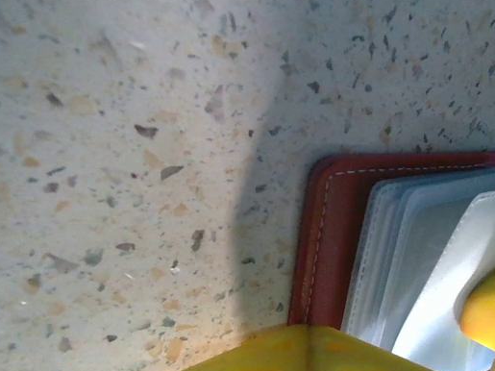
I need to move sideways to line up with the red wallet, and the move is 7 millimeters right.
The z-distance from the camera to the red wallet is 79 millimeters.
Seen from the wrist camera, the red wallet sits off the gripper axis vertically, at 42 millimeters up.
